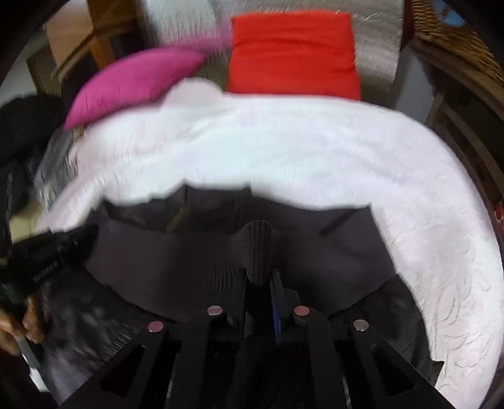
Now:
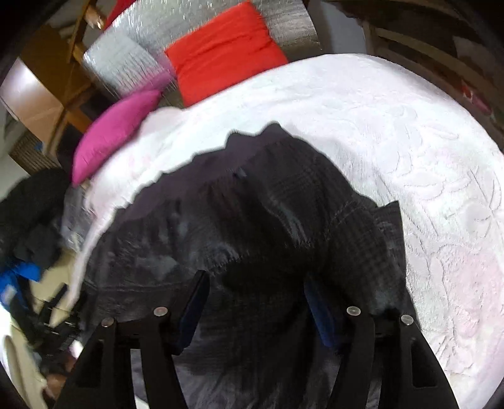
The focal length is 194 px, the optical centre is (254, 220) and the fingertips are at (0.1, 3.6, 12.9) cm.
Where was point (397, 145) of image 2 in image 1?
[456, 291]
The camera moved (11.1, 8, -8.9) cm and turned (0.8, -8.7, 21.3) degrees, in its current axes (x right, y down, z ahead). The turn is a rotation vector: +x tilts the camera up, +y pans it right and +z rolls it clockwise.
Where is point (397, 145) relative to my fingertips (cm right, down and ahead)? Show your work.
Match in image 1: (456, 291)
Lens distortion: too large to triangulate
Depth: about 17.5 cm
Right of the camera: about 17.4 cm
Down from the camera: about -9.2 cm
Offset = (right, down, depth) - fingertips = (17.4, -9.2, 17.5) - (0.1, 3.6, 12.9) = (17.3, -12.8, 4.6) cm
Between the fingers? no
